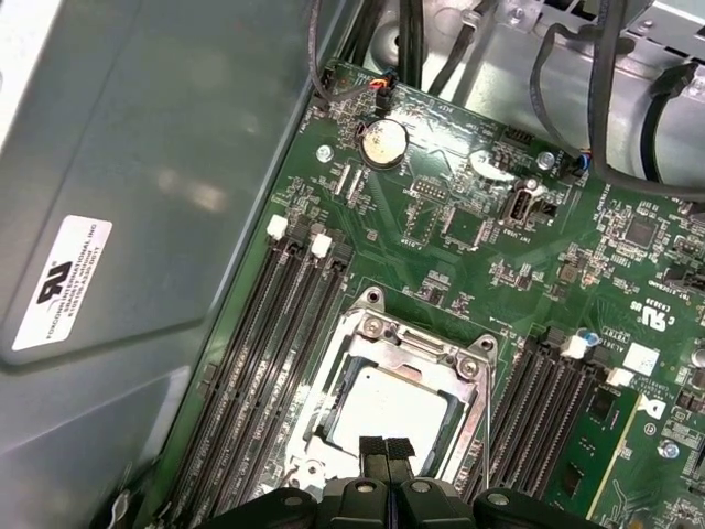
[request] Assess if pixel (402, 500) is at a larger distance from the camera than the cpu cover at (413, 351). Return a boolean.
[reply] false
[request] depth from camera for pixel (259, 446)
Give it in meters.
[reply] 0.200
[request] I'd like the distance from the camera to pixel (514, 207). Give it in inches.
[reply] 7.3
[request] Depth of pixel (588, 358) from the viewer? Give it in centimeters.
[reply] 18.1
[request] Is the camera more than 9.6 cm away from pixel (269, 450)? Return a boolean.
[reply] true
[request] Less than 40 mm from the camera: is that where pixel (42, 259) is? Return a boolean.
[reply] false
